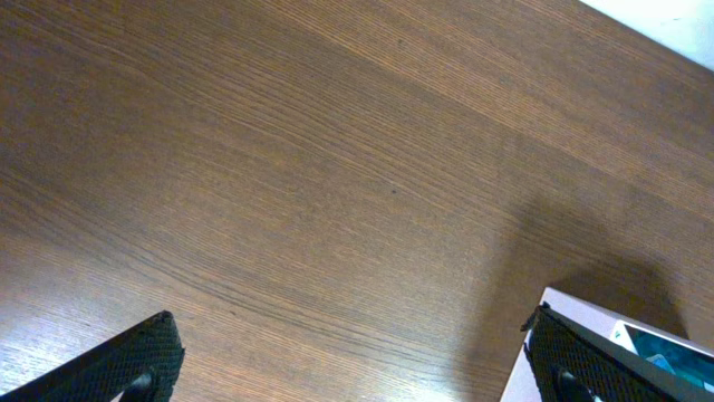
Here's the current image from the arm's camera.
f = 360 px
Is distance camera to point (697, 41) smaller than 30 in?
Yes.
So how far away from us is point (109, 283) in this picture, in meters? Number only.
0.338
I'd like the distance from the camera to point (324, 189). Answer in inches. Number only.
14.1
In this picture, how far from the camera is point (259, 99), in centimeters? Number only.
34.8
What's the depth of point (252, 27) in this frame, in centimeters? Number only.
34.4
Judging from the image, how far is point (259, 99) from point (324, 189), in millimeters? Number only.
106
